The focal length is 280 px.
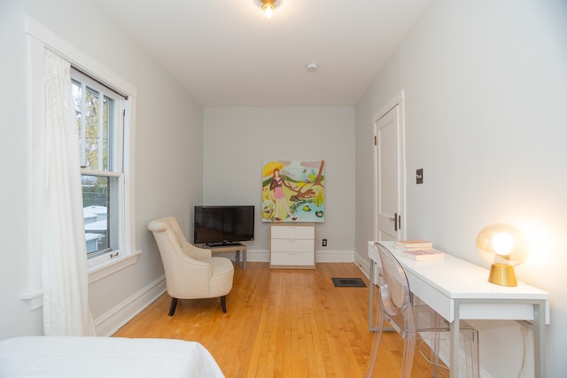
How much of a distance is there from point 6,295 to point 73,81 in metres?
1.43

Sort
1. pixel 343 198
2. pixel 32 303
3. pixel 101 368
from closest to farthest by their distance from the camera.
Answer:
pixel 101 368 < pixel 32 303 < pixel 343 198

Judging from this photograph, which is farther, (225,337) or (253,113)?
(253,113)

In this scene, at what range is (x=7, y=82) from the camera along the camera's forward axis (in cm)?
145

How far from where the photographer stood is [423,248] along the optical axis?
188 cm

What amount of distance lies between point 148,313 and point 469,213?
2.77m

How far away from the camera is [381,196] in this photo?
3295mm

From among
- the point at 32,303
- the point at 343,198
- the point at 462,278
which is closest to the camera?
the point at 462,278

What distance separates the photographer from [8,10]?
1.46 meters

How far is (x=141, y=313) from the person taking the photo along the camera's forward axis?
2.66m

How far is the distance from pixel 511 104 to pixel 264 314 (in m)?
2.44

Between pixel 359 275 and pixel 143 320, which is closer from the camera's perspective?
pixel 143 320

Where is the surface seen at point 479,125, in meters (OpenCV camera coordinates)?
(1.10, -0.36, 1.58)

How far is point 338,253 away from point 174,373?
3941mm

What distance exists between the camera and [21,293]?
1.53m

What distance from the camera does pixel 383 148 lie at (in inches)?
127

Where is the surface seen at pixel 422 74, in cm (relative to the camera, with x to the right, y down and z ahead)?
(110, -91, 226)

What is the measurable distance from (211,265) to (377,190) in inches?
81.4

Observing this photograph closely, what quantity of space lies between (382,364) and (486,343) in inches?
25.9

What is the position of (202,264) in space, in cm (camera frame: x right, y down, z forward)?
(-74, 69, 260)

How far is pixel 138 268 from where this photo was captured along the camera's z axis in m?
2.73

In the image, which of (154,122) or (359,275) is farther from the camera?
(359,275)

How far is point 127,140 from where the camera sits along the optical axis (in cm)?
253
